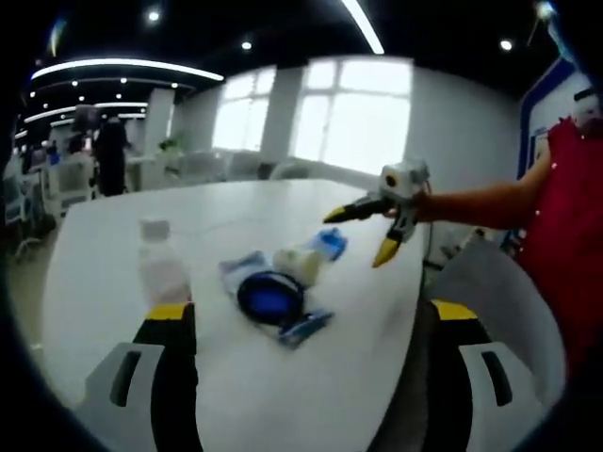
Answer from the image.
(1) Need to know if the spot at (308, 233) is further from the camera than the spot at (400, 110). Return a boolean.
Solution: False
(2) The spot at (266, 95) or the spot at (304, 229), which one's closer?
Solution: The spot at (304, 229) is the nearer one.
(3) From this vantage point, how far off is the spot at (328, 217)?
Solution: The camera is 38.2 cm from the spot at (328, 217).
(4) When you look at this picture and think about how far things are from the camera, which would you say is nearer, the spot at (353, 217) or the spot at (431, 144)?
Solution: Looks like the spot at (353, 217).
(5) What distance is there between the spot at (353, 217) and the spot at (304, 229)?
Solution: ~32.6 cm
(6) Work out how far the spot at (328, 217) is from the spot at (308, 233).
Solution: About 27.8 cm.
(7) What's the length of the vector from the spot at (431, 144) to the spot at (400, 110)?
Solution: Around 60.5 cm, point to point.
